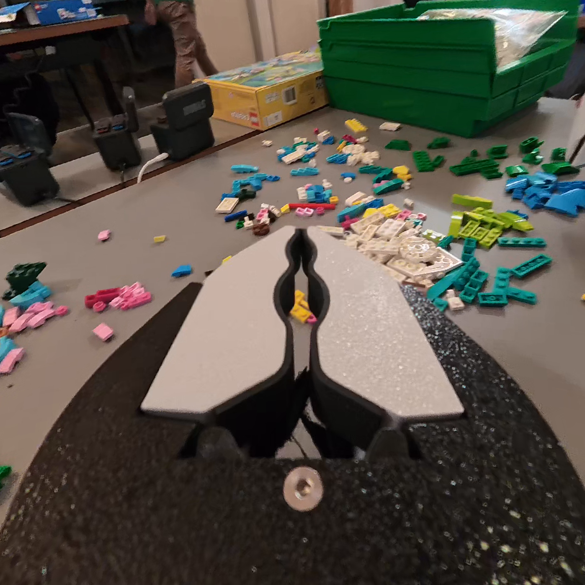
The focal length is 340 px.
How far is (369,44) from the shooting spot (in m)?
0.421

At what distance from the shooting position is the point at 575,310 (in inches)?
8.23

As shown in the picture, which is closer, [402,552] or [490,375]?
[402,552]

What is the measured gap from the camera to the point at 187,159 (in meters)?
0.463

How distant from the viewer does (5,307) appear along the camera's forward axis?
0.916ft

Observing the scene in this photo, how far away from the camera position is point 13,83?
46.85 inches

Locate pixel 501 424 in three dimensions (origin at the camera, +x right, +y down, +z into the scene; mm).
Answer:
(39, 24, 64)

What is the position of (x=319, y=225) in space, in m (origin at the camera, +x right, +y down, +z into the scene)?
(0.027, -0.065, 0.309)

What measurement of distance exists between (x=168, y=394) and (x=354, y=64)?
54.5cm

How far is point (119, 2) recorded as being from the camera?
9.430ft

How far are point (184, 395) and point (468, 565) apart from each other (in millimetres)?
51

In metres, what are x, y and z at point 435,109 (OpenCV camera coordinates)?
(0.189, -0.242, 0.412)

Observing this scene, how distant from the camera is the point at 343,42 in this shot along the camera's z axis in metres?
0.452

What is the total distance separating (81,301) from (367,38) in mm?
471

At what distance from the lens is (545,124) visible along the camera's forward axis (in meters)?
0.405

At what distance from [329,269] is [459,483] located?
2.40 inches

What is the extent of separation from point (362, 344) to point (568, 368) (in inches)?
6.77

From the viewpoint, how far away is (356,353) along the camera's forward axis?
7.7cm

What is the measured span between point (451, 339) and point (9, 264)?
0.389 meters
